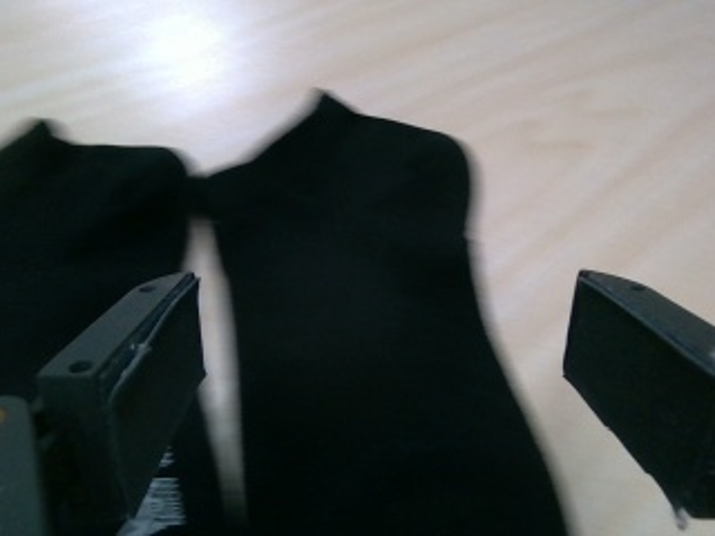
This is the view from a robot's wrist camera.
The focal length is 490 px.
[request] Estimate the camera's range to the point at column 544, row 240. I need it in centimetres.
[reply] Roughly 17.6 centimetres.
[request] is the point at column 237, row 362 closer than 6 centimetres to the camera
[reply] No.
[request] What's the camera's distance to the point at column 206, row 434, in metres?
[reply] Roughly 0.128 metres.
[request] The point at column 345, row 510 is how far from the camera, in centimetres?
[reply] Roughly 12.1 centimetres.
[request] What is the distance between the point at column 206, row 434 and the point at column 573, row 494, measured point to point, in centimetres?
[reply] Roughly 10.0 centimetres.
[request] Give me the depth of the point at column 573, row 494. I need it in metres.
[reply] Roughly 0.133 metres.
